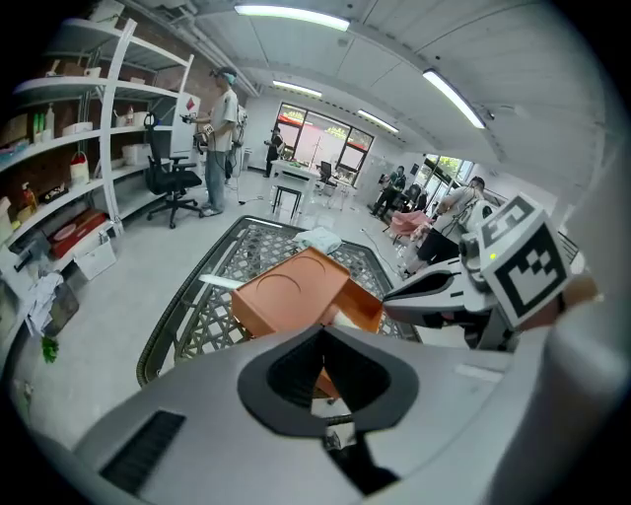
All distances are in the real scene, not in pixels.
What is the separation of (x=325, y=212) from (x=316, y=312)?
10.169 feet

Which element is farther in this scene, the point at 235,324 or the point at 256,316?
the point at 235,324

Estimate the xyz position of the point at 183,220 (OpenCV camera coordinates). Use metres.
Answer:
(-1.601, -0.363, 1.413)

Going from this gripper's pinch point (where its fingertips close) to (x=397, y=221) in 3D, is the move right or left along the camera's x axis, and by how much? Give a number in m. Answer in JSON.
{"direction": "right", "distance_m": 1.726}

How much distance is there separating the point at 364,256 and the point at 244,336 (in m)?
0.559

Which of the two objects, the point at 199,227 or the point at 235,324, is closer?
the point at 235,324

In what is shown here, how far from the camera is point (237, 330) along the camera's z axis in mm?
251

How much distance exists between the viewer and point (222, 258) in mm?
379

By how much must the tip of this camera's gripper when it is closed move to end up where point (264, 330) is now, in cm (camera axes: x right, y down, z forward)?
(-9.1, 7.2, 9.9)

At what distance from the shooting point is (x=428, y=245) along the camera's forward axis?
154.1 cm

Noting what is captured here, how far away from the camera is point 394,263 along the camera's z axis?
2269 mm

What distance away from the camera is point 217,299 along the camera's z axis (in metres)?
0.285

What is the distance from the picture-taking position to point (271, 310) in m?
0.228

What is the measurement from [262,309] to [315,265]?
17.2cm

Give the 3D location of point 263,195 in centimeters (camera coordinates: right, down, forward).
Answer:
(-108.5, -110.7, 280.2)

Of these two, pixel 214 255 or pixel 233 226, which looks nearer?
pixel 214 255

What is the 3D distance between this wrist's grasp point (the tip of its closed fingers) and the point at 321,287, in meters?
0.203

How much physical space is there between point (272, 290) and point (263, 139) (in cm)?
577.2

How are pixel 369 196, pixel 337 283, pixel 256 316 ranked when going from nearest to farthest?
pixel 256 316 < pixel 337 283 < pixel 369 196

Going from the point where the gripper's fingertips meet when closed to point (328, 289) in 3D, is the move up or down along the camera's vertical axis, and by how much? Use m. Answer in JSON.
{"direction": "down", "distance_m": 0.030}

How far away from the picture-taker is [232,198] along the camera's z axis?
2.270 m

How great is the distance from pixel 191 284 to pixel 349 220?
3215 mm

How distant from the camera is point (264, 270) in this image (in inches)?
15.99

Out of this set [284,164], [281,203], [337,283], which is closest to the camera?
[337,283]

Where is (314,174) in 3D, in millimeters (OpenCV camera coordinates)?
(-43, -914, 1658)

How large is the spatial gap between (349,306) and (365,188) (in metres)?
5.385

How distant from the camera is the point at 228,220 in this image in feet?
5.662
